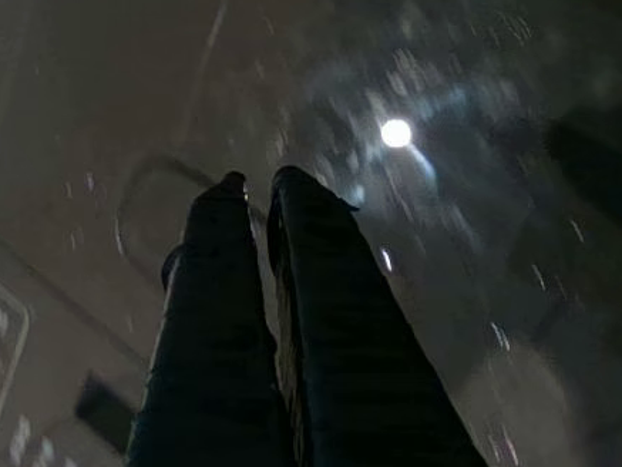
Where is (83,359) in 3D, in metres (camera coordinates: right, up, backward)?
(-0.065, -0.036, -0.251)

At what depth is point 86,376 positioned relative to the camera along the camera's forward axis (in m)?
0.25

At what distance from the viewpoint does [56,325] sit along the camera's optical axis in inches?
10.02

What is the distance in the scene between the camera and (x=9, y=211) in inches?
10.14

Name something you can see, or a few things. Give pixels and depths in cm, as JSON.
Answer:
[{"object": "oblong button", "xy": [157, 208], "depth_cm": 23.2}]

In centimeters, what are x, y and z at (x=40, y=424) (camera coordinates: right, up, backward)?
(-8.2, -5.8, -26.5)

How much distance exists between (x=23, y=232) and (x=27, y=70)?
0.152 feet

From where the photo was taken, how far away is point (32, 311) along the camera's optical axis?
25.9cm

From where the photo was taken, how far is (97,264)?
244mm

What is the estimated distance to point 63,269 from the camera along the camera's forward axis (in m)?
0.25

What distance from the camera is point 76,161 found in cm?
24.3

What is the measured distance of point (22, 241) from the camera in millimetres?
257
